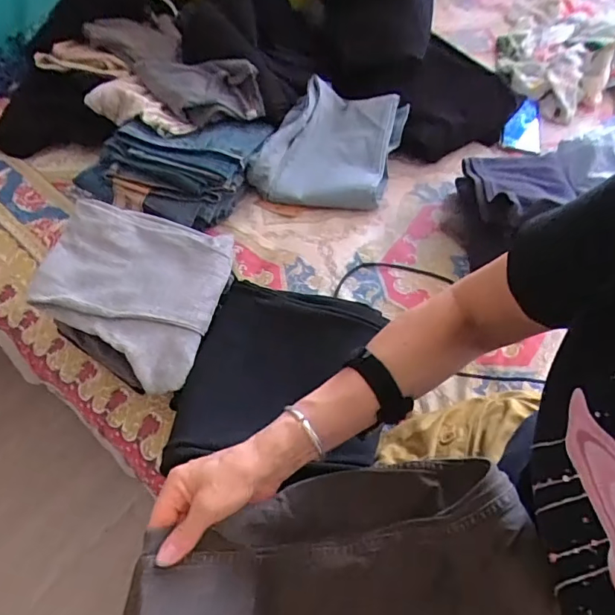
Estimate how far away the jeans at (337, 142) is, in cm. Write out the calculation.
Edges: (250, 157), (384, 186)
True size ~ 25.2 cm
Size in the image = sqrt((384 - 250)**2 + (186 - 157)**2) = 137 px
Focal length ~ 480 px
Depth = focal length * true size / size in the image = 480 * 25.2 / 137 = 88.3 cm
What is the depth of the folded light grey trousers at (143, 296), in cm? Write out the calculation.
Edges: (45, 256), (208, 327)
True size ~ 23.8 cm
Size in the image = sqrt((208 - 45)**2 + (327 - 256)**2) = 178 px
Depth = focal length * true size / size in the image = 480 * 23.8 / 178 = 64.2 cm
